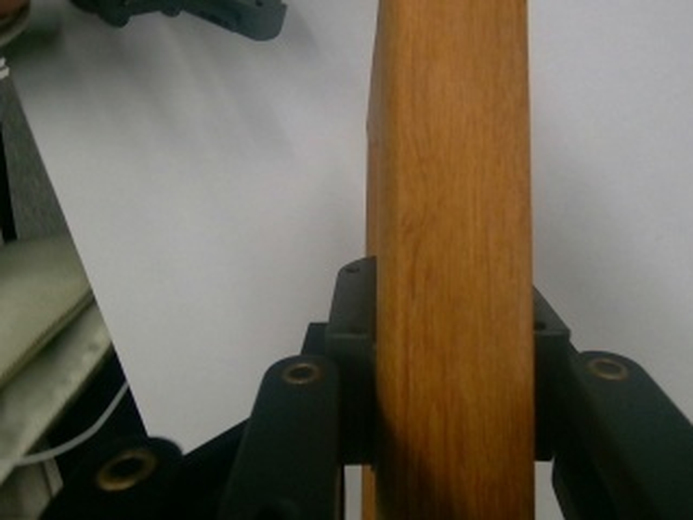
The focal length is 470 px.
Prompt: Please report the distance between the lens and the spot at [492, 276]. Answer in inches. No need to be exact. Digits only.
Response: 3

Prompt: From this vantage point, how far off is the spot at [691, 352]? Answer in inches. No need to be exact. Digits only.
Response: 8

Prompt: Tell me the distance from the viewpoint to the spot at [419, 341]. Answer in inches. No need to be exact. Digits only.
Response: 3

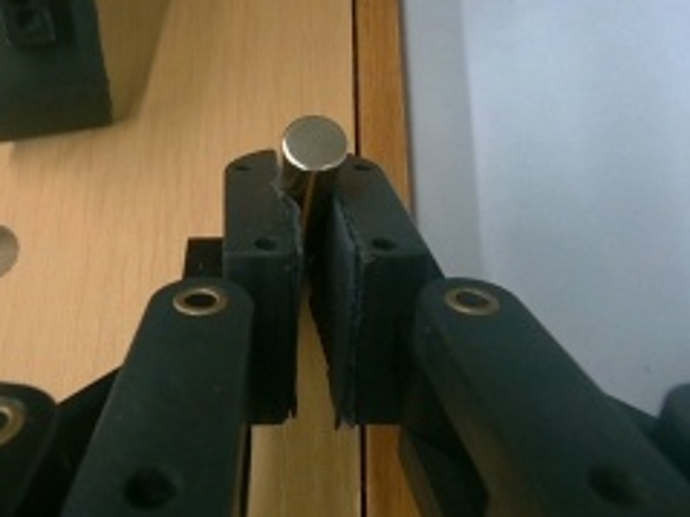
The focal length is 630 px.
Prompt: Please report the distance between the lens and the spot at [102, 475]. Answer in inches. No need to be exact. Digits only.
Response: 2

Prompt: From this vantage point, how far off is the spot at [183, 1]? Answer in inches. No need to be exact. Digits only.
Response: 5

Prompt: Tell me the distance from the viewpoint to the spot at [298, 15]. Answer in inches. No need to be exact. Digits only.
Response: 5

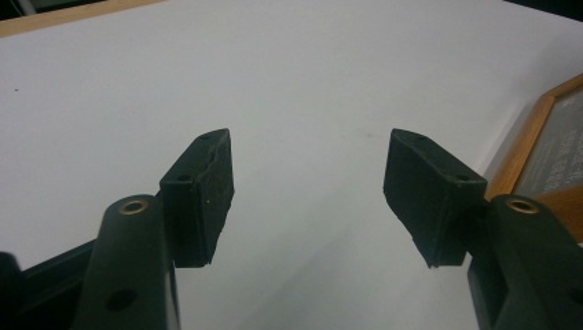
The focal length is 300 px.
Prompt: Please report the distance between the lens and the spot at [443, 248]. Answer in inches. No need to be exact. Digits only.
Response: 3

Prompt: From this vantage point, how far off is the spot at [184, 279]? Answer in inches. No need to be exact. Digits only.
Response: 5

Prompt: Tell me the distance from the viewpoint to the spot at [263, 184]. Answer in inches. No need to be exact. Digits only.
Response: 7

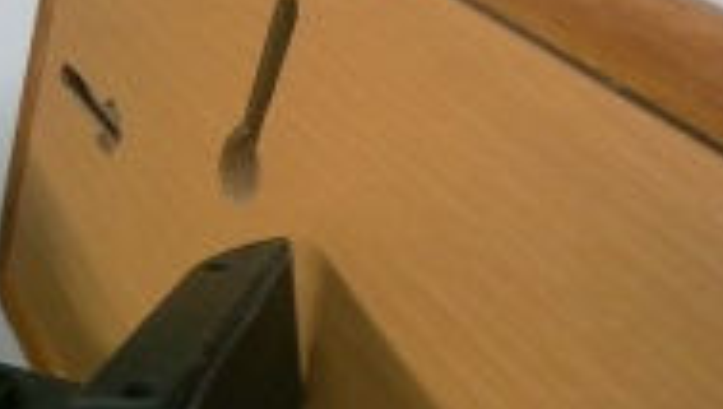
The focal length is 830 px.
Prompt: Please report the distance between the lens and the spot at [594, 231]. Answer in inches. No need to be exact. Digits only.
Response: 3

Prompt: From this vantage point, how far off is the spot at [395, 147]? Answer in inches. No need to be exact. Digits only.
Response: 4

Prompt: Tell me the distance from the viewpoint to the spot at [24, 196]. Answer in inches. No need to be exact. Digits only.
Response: 7

